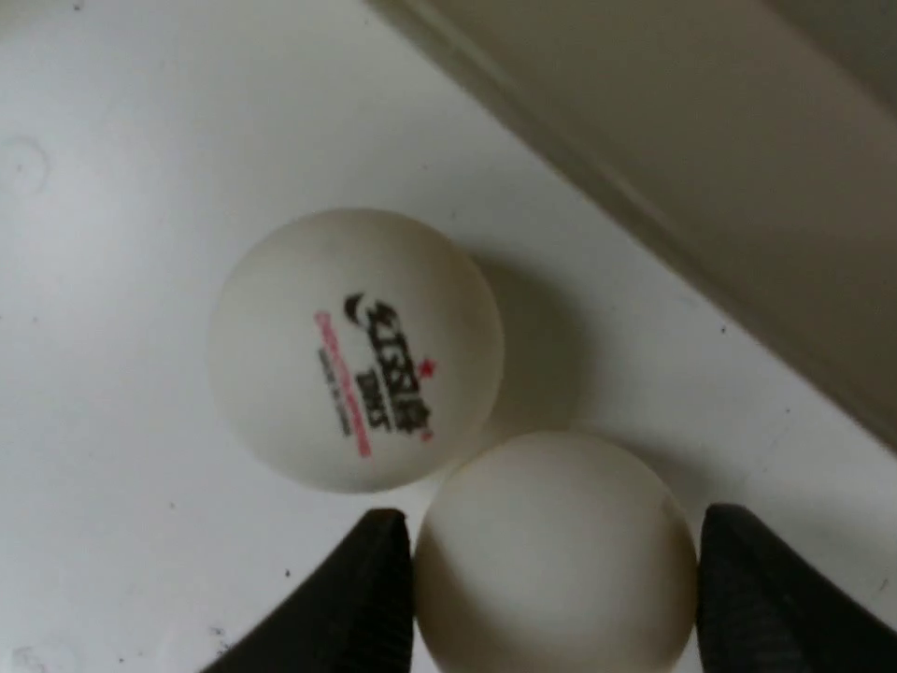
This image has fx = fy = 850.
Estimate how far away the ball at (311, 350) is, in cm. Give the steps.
Actual span ~ 3.8 cm
Edge pixels: (207, 350), (503, 350)
Span in pixels = 503 - 207 = 296 px
Depth = focal length * actual span / span in pixels = 850 * 3.8 / 296 = 10.9 cm
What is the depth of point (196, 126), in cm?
13.9
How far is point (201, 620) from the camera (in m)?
0.140
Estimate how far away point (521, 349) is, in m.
0.141
